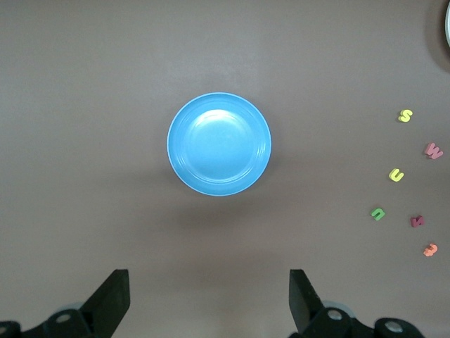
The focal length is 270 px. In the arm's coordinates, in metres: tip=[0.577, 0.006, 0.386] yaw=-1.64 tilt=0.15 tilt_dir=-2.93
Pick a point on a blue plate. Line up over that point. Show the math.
Blue plate: pixel (219, 144)
Going straight down, the gripper lands at: (213, 158)
Gap right in the image: about 0.013 m
Gap up in the image: about 0.029 m
Image right, in the arm's axes = (cos(yaw), sin(yaw)) = (cos(-1.64), sin(-1.64)) = (-0.069, -0.998)
Image up, in the arm's axes = (-sin(yaw), cos(yaw)) = (0.998, -0.069)
Move = gap right * image right + gap up * image up = 0.013 * (-0.069, -0.998) + 0.029 * (0.998, -0.069) = (0.028, -0.015) m
New position = tip + move = (0.577, 0.006) + (0.028, -0.015) = (0.605, -0.009) m
Length of the move = sqrt(0.028^2 + (-0.015)^2) = 0.032 m
Lined up before the move (within 0.02 m)? 0.032 >= 0.02, so no
